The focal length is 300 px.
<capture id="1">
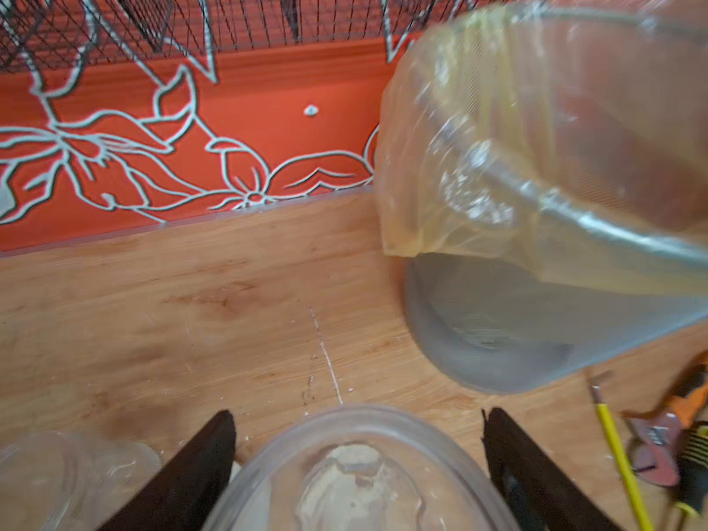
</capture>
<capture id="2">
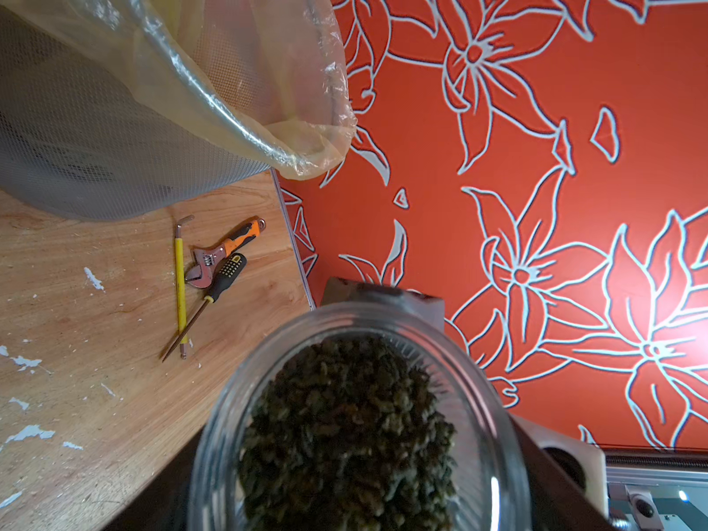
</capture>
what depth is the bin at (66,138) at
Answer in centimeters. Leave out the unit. 25.7
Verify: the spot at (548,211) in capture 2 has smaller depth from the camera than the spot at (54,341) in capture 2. nope
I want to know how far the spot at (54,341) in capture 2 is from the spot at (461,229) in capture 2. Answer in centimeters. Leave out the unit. 63.3
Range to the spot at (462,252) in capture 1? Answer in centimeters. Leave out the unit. 16.9
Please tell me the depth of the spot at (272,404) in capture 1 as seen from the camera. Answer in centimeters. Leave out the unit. 34.6
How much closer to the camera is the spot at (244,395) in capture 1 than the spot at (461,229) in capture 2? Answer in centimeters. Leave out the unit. 27.0
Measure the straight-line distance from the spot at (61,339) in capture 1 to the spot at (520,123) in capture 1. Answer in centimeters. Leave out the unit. 59.5
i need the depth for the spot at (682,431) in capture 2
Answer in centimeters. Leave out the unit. 54.7
